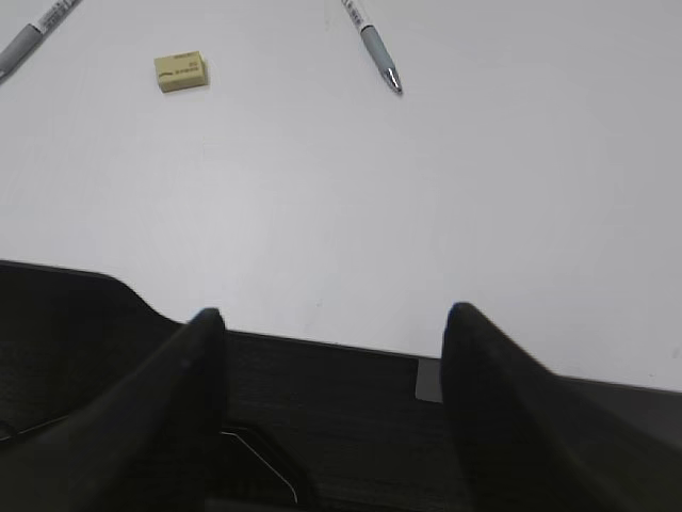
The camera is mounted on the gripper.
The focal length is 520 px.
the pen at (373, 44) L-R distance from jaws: Right 0.03 m.
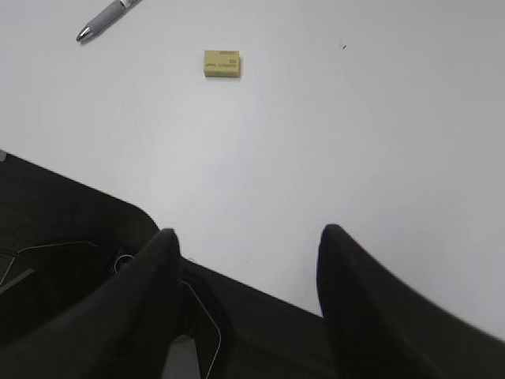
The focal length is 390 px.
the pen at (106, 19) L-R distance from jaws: Left 0.13 m.
